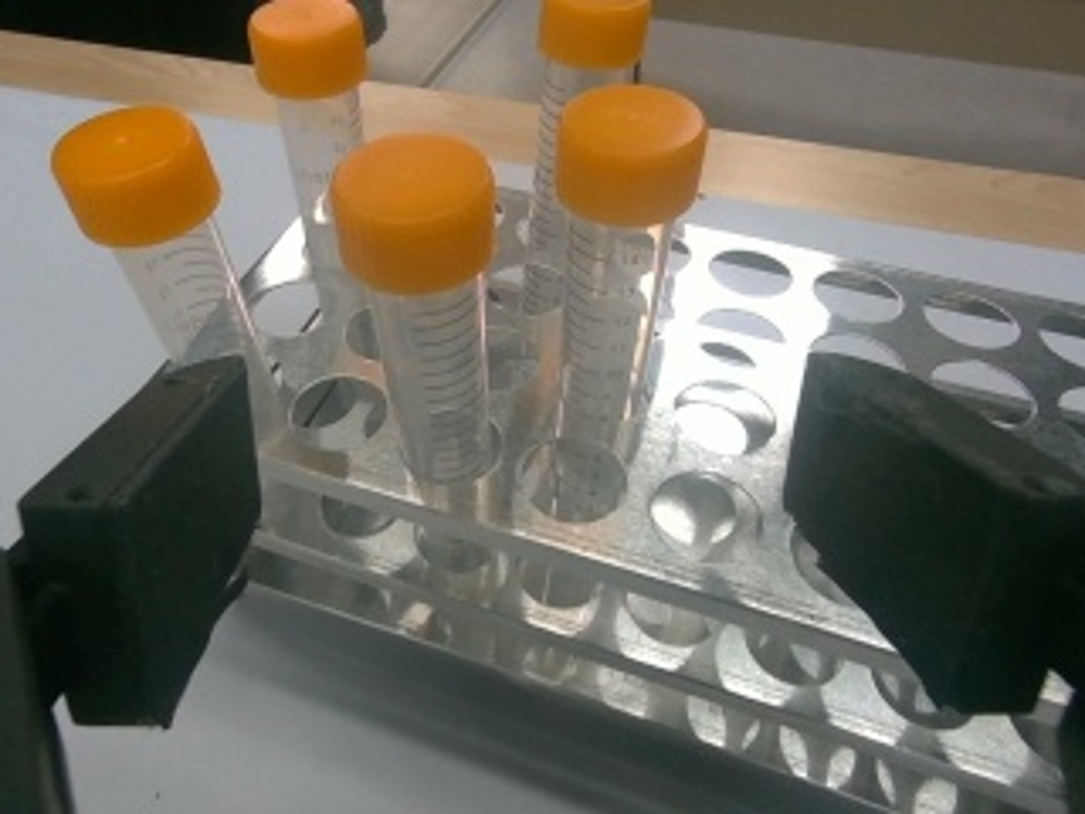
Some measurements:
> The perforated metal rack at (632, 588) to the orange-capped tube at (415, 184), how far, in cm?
approx 7.3 cm
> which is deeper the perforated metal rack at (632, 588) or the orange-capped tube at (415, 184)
The perforated metal rack is further.
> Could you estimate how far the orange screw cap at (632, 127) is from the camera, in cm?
Approximately 10.0 cm.
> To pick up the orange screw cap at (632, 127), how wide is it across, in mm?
19 mm
